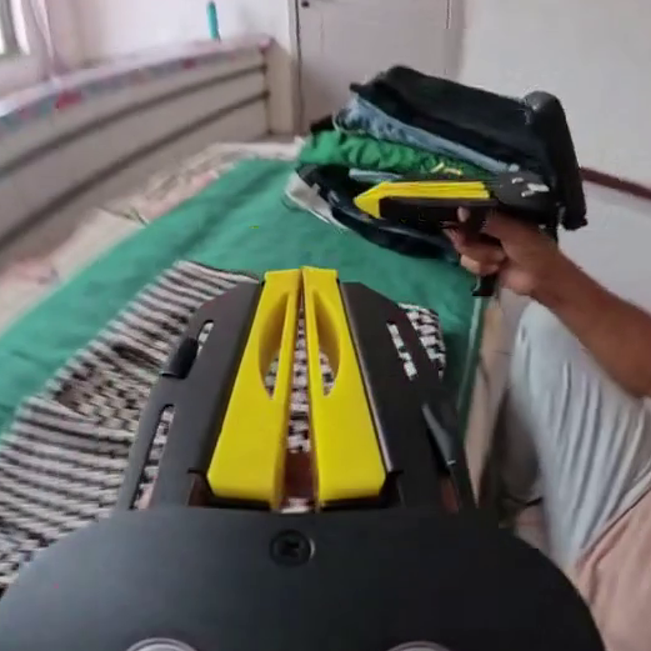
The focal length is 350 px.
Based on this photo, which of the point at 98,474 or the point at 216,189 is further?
the point at 216,189

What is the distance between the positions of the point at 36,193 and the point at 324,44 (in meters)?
2.455

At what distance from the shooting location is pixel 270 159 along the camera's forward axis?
1.248 metres

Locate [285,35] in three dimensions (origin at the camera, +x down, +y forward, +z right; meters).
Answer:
(-2.414, 2.303, -0.305)

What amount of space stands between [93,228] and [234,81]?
80.13 inches

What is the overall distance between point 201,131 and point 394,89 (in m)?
1.959

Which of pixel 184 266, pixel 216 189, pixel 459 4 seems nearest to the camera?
pixel 184 266

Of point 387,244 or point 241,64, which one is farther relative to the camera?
point 241,64

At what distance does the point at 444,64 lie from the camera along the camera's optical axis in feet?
7.190

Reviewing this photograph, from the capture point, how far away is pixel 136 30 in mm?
2384

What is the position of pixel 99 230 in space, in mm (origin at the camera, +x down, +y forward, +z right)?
(-284, 941, -714)

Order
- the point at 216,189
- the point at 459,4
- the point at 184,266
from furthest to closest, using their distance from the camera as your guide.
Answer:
the point at 459,4
the point at 216,189
the point at 184,266

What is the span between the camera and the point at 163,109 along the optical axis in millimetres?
1710

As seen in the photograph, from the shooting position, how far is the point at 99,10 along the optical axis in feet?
7.291

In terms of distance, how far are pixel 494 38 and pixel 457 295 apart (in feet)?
8.393

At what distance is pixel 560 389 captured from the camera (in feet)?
1.594

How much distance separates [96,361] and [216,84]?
7.802 feet

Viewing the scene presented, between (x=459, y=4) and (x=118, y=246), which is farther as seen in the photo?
(x=459, y=4)

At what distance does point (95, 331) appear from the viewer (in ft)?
2.142

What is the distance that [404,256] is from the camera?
839 millimetres

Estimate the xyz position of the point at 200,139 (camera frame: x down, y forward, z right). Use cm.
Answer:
(-129.3, 214.3, -87.4)

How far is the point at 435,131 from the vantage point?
2.199 feet

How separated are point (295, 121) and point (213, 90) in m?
0.979
